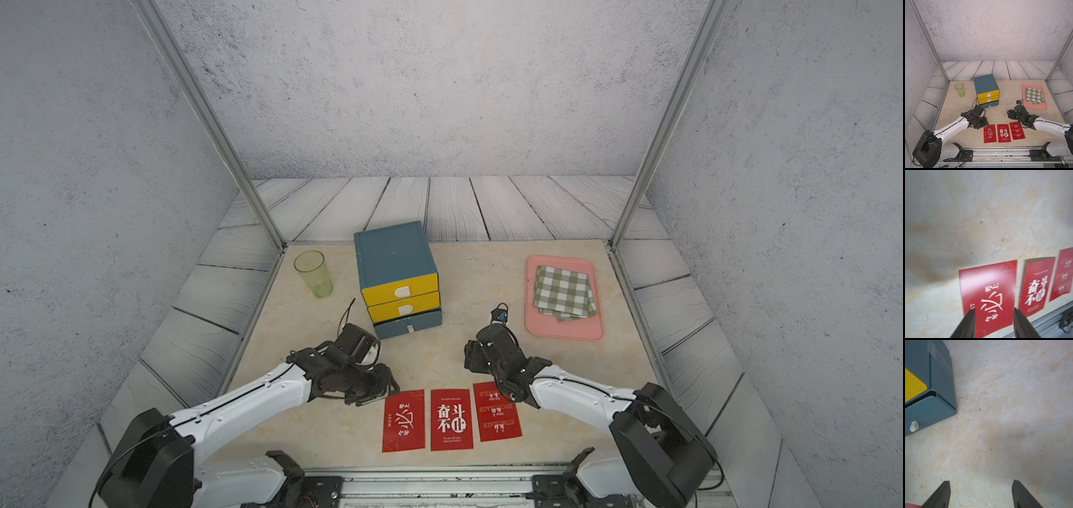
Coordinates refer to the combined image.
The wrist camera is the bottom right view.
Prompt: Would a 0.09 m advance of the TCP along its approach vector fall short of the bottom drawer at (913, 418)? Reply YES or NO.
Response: YES

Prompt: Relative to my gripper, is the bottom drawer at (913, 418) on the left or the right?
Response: left

